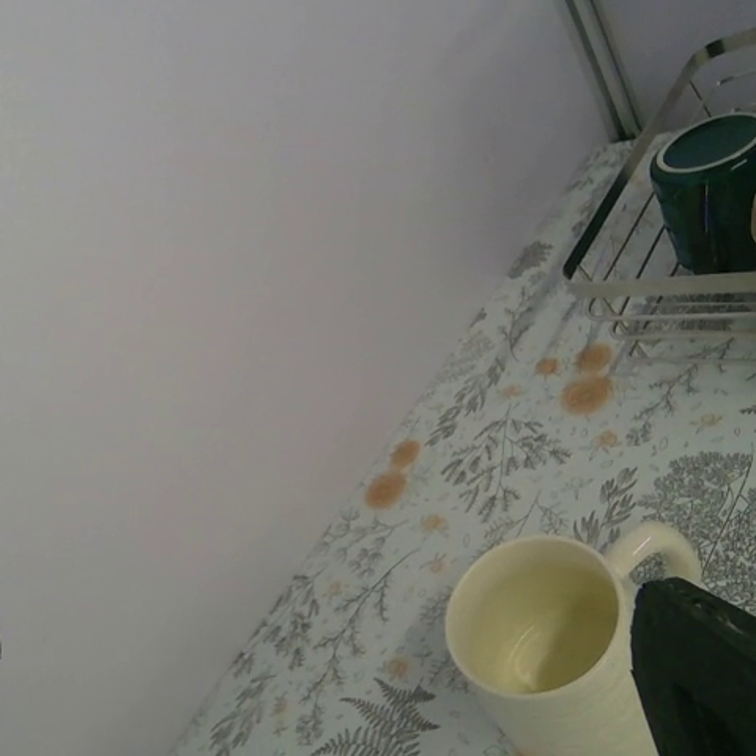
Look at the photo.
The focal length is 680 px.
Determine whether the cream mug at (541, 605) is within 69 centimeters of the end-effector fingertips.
yes
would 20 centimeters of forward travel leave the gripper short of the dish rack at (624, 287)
yes
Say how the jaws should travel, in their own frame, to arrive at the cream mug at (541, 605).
13.4 centimeters to the right, then 20.9 centimeters down, then 22.4 centimeters forward
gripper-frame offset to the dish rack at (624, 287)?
20.7 centimeters to the right, then 6.3 centimeters down, then 35.6 centimeters forward
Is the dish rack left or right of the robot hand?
right
